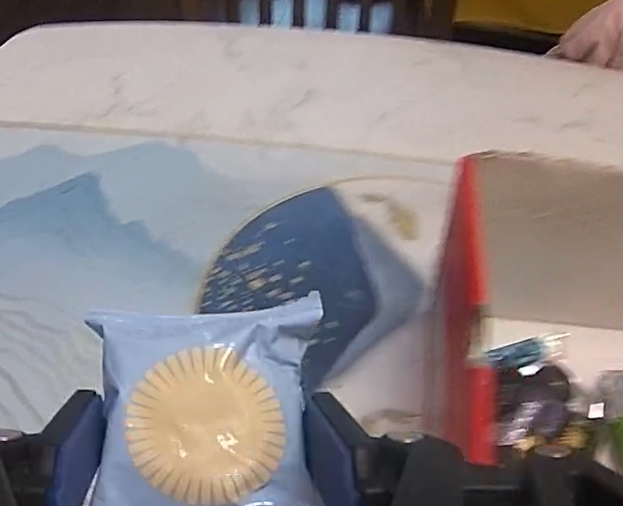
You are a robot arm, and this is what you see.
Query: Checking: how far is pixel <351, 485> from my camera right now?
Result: 10.4 centimeters
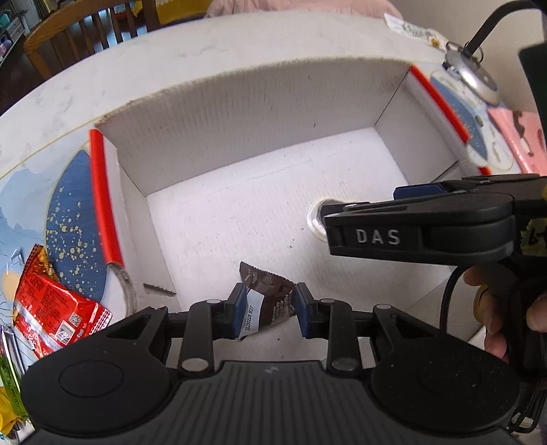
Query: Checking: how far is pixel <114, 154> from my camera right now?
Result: 14.0 centimeters
